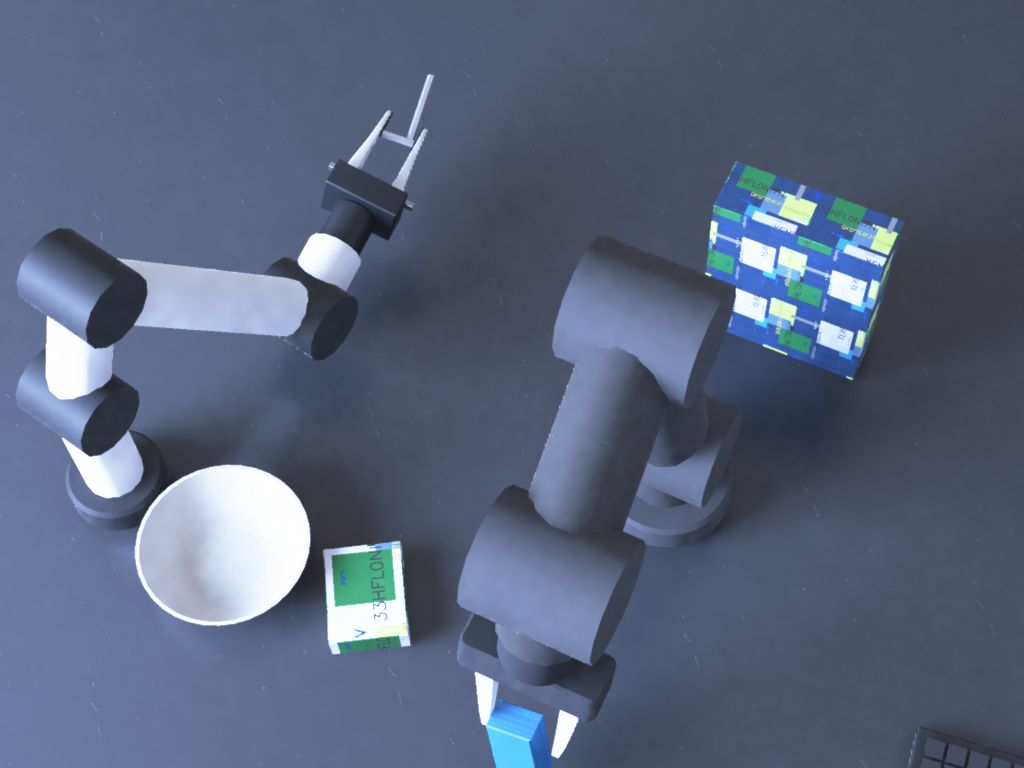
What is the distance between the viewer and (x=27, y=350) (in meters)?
1.80

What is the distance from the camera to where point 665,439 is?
147.5 cm

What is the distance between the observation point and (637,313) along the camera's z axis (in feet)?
4.10

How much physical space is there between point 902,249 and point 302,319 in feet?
2.02

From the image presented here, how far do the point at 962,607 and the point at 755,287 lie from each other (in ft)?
1.15

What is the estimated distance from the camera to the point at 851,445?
171.7 cm

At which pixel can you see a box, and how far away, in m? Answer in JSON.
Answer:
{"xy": [366, 597], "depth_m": 1.626}

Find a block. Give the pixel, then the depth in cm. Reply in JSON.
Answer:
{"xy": [518, 737], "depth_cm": 146.2}

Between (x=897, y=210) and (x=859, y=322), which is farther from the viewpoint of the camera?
(x=897, y=210)

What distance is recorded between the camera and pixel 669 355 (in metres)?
1.25

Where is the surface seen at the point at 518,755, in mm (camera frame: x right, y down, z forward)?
(5, 309, 1487)

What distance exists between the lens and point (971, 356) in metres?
1.76

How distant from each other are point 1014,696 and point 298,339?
73.1 cm

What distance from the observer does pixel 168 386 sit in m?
1.77

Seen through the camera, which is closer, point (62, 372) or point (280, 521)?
point (62, 372)

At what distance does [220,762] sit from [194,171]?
25.57 inches

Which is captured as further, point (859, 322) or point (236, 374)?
point (236, 374)

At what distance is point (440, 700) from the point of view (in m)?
1.60

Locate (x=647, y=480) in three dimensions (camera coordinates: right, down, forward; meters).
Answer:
(0.120, 0.086, 1.590)
